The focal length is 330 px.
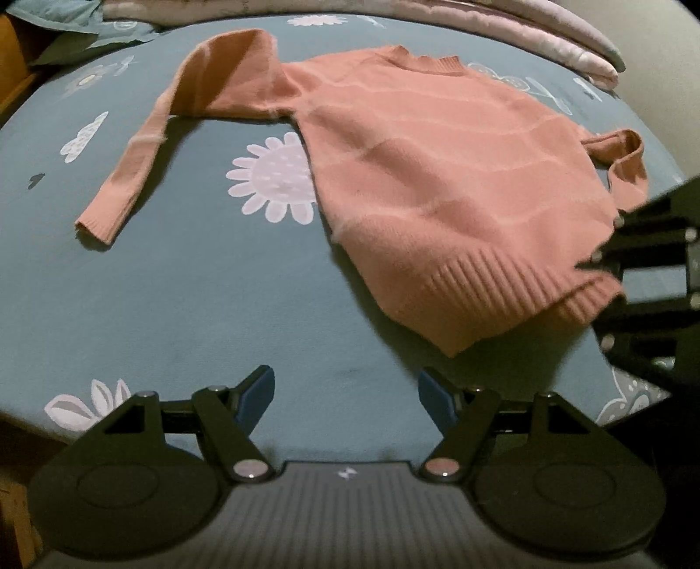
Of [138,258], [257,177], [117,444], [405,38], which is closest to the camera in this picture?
[117,444]

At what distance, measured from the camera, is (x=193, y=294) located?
0.248m

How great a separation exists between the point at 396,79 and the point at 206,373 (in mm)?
443

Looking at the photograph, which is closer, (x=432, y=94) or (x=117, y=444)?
(x=117, y=444)

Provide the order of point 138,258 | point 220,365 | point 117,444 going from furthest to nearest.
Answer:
point 138,258 → point 220,365 → point 117,444

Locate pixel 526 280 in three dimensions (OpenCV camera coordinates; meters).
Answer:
(0.095, -0.008, 0.159)

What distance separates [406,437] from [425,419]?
0.065 feet

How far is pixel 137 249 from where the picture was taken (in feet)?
0.862

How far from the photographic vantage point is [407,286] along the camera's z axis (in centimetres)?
21.4

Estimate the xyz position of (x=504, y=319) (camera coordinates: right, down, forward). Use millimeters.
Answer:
(88, 14, 172)

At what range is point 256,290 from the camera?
0.838 feet

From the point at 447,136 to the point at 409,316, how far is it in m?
0.241

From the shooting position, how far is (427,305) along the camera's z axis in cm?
20.8

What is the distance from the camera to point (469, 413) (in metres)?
0.087

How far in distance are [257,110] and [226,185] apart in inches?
4.44

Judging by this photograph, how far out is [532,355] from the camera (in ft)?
0.797

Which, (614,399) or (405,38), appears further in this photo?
(405,38)

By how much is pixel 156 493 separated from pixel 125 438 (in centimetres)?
2.3

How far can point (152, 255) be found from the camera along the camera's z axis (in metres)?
0.261

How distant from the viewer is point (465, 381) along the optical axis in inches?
9.03

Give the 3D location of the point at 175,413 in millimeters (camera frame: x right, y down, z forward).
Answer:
(-56, 38, 90)
